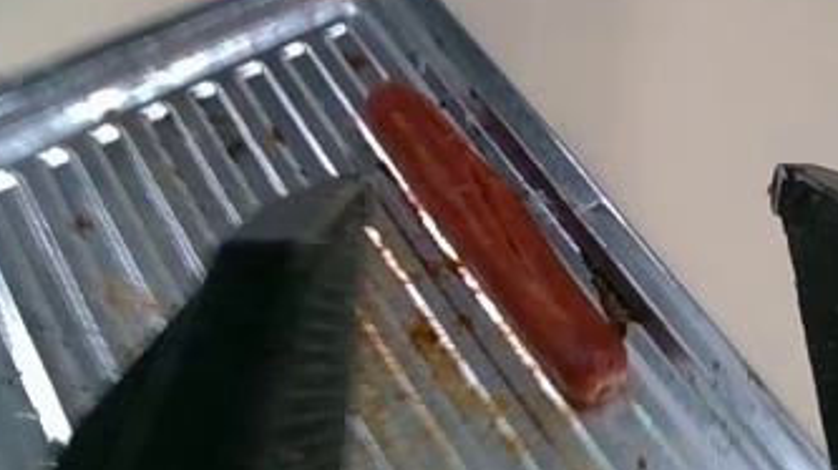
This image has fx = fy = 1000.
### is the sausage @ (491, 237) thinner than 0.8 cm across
no

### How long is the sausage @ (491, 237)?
about 8.9 cm

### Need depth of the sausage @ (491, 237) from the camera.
about 21.6 cm

